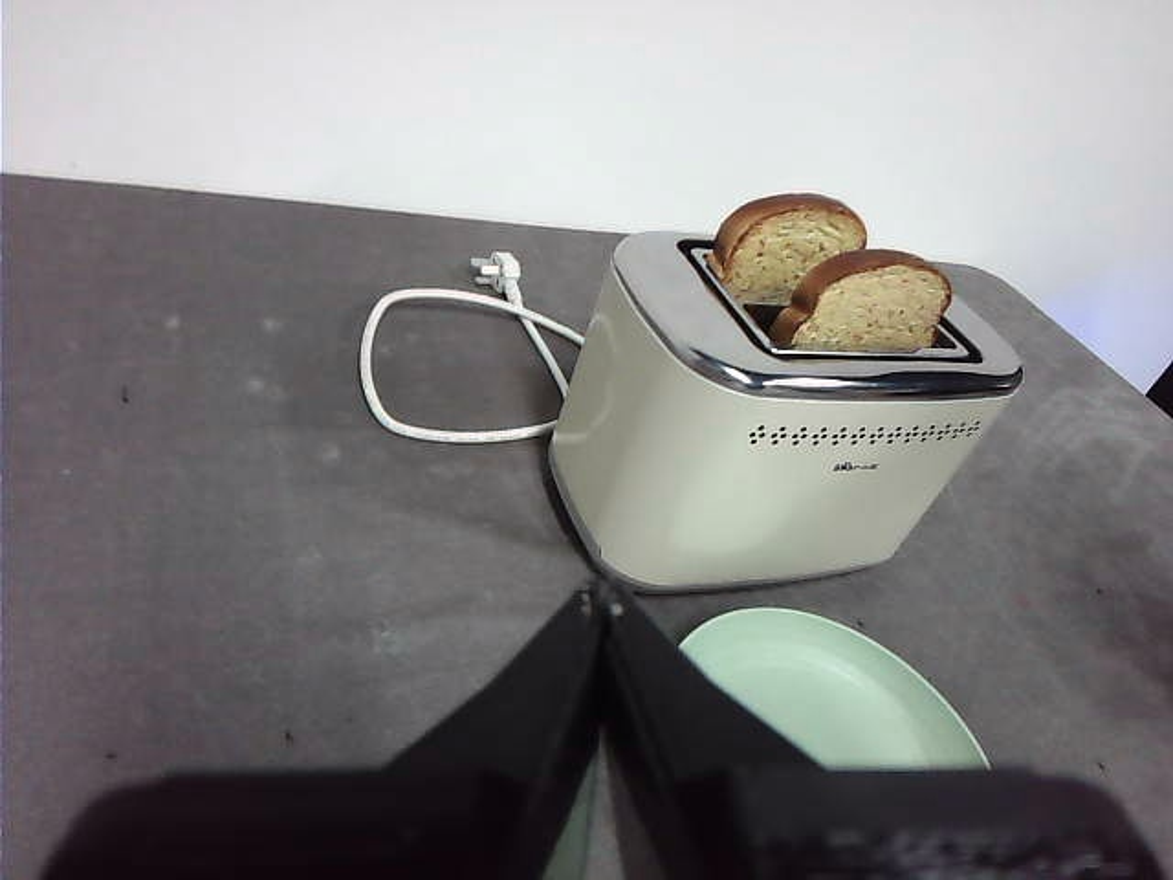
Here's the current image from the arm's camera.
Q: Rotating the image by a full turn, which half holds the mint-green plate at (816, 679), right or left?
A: right
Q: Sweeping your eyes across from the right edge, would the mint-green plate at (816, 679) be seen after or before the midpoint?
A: before
